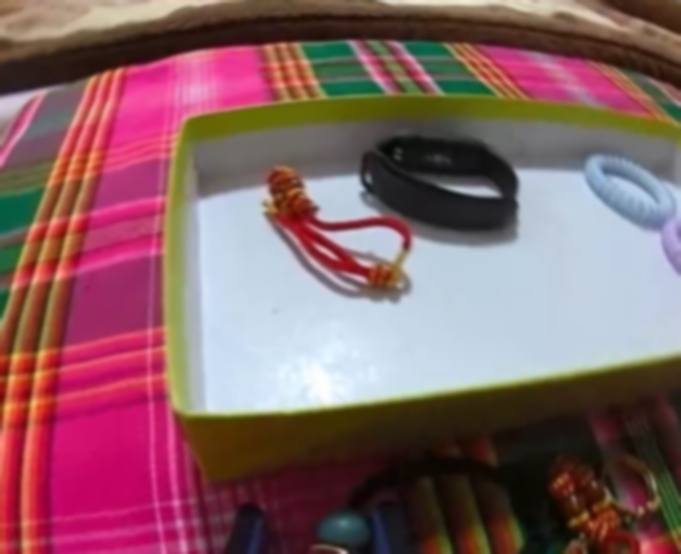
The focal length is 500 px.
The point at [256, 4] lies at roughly 47.5 cm from the camera.
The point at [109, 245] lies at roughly 19.0 cm from the camera.
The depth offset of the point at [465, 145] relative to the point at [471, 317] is 5.4 cm.
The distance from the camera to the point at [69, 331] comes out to 15.8 cm.
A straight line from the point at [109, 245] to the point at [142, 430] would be 9.0 cm long.
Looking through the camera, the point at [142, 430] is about 13.1 cm away.
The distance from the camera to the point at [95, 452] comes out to 12.5 cm.
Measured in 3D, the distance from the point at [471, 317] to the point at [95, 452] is 12.6 cm.
